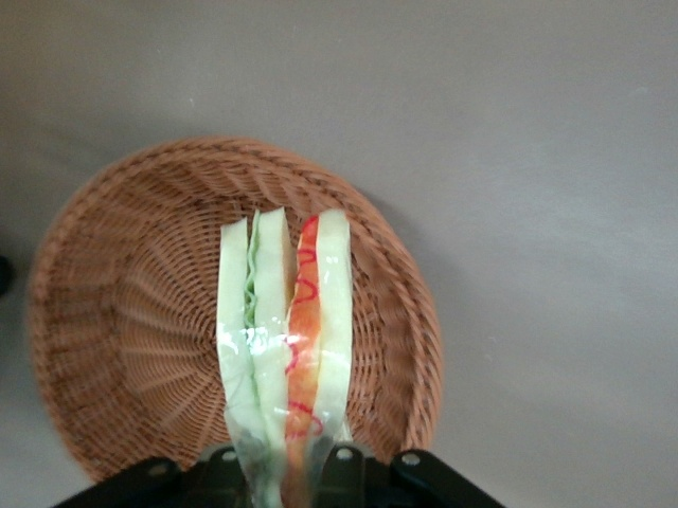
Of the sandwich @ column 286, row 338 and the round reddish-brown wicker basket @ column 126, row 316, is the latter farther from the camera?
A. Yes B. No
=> A.
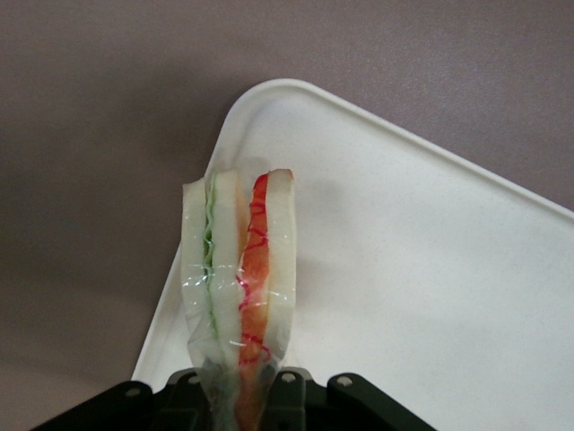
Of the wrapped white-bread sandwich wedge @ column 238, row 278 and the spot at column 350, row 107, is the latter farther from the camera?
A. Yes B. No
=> A.
